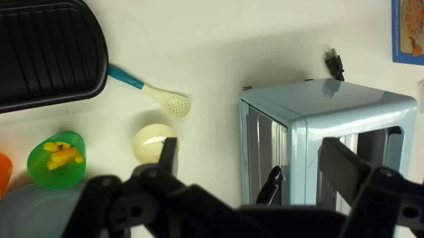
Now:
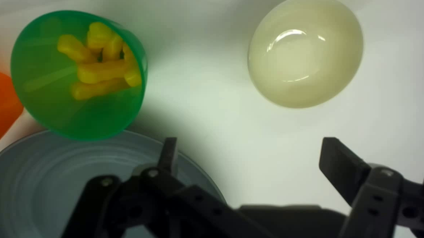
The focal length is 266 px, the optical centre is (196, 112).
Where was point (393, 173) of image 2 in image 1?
on the gripper
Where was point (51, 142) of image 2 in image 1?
[29, 187]
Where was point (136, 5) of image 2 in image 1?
[80, 120]
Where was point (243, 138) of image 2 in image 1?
hidden
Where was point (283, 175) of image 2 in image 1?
hidden
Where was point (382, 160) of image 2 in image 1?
[204, 184]
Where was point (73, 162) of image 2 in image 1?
[39, 197]
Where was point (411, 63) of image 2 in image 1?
[207, 140]
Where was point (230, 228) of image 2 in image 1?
on the gripper
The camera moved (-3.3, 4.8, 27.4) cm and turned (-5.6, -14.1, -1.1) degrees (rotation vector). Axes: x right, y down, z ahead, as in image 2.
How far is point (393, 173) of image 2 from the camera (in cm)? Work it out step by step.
In image 1: it moves with the camera, so can't triangulate
Depth by eye ≈ 11.5 cm
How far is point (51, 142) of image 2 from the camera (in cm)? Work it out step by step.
In image 1: (29, 187)
Lens distortion: small
Corrected for the turn = (29, 187) rotated by (5.6, 14.1, 1.1) degrees = (111, 151)
Parallax in x = 111 - 51 = 60 px
Pixels from centre = 111 - 196 = -85 px
Depth = (focal length × move right - pixels from centre × move ahead) / parallax = (266 × (-3.3) - (-85) × 27.4) / 60 = (-877.8 - (-2329)) / 60 = 1451.2 / 60 = 24.2 cm
